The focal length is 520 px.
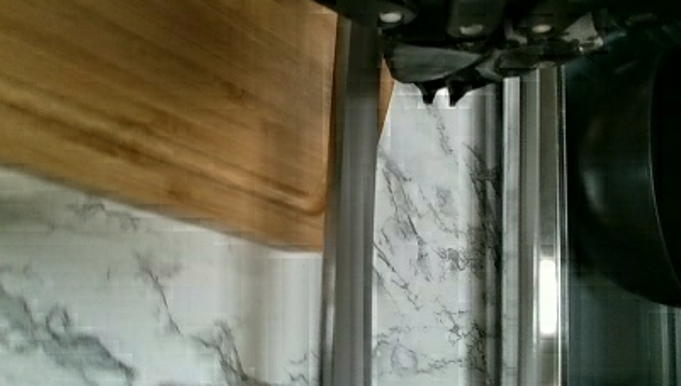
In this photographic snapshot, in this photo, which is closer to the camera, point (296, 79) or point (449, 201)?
point (296, 79)

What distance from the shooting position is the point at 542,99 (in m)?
0.319

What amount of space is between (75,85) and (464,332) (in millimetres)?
250

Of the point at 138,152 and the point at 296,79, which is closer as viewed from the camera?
the point at 138,152

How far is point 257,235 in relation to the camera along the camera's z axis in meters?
0.211

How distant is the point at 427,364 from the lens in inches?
11.65

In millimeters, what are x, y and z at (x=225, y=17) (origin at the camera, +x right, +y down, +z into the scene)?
(-45, -68, 203)

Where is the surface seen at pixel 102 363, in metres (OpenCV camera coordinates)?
(-0.083, 0.059, 0.186)

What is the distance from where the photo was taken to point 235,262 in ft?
0.728

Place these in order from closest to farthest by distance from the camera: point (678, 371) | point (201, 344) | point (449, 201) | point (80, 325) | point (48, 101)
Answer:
point (48, 101), point (80, 325), point (201, 344), point (449, 201), point (678, 371)

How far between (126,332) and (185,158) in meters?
0.066

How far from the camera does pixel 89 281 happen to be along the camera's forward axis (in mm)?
185

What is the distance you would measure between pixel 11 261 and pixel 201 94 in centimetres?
8.3

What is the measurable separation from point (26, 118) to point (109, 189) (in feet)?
0.104

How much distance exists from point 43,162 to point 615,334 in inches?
14.84

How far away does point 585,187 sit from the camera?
12.15 inches

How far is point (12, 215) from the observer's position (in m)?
0.170

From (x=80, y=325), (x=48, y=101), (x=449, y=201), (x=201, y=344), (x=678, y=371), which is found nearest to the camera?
(x=48, y=101)

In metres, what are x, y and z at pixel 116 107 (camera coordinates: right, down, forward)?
(-0.074, -0.028, 0.175)

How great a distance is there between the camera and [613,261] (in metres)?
0.312

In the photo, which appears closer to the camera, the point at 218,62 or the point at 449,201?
the point at 218,62

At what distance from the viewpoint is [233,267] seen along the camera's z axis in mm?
221

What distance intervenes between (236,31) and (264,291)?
4.31 inches
